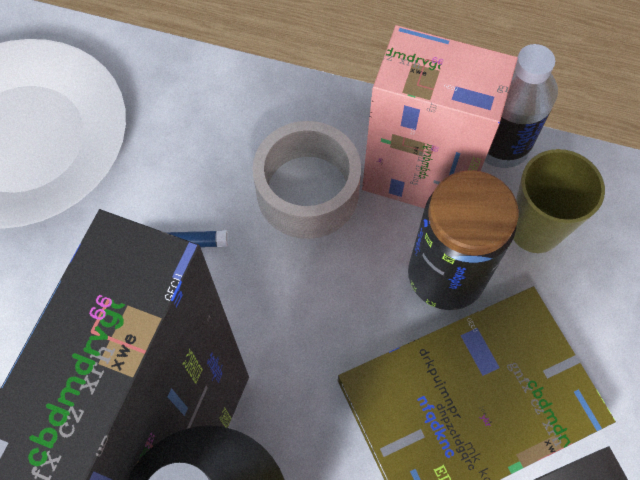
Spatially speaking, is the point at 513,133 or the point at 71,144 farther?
the point at 71,144

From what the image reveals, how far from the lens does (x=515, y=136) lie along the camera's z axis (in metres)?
0.68

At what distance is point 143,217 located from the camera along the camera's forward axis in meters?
0.71

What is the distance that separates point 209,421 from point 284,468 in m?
0.10

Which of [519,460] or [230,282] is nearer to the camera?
[519,460]

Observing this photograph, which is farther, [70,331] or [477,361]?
[477,361]

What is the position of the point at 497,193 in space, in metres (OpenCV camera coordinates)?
(0.131, -0.034, 0.566)

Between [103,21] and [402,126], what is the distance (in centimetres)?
38.0

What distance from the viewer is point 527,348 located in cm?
63.8

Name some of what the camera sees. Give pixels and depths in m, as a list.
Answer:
- box (432, 113): 0.574 m
- cup (557, 196): 0.686 m

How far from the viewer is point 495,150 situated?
2.325ft

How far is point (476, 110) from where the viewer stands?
56.0 centimetres

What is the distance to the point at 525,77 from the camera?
625 mm

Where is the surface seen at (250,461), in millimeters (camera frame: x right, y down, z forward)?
(-35, 110, 381)

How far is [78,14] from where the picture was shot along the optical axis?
0.81 metres

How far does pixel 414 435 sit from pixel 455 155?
226 millimetres

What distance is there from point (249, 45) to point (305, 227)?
1.01 meters

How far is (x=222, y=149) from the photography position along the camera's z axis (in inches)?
29.16
